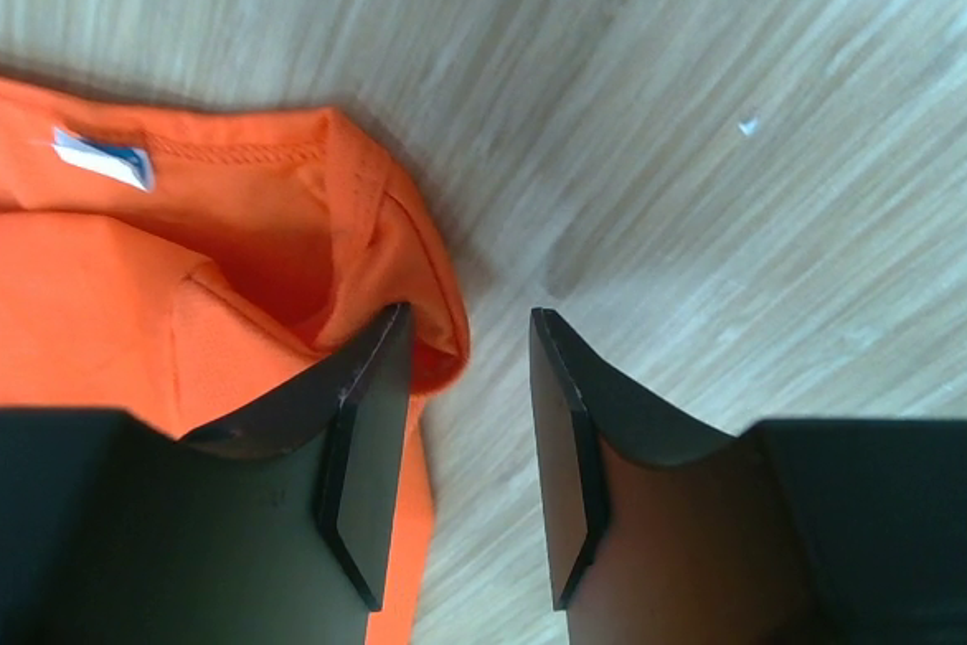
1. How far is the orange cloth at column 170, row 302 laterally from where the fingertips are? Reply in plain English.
Approximately 84 millimeters left.
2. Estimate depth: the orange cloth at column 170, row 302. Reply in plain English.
Close to 182 millimeters.
